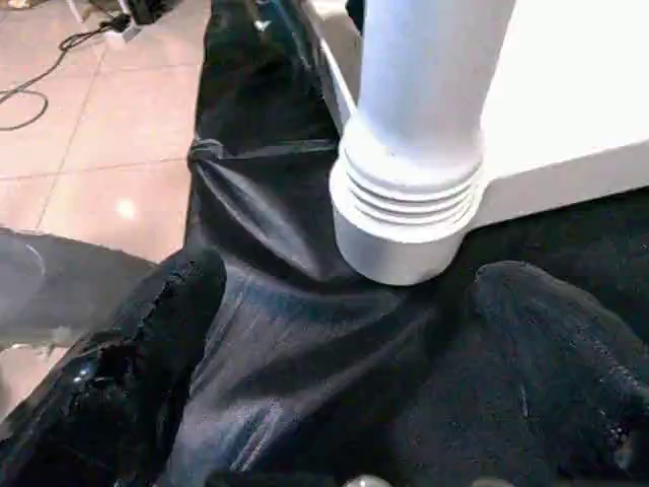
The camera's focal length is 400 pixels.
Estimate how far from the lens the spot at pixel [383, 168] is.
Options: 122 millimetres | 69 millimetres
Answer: 122 millimetres
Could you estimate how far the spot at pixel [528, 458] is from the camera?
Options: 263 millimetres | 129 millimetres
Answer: 129 millimetres
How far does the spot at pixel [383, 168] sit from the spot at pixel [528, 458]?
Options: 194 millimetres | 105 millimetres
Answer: 105 millimetres
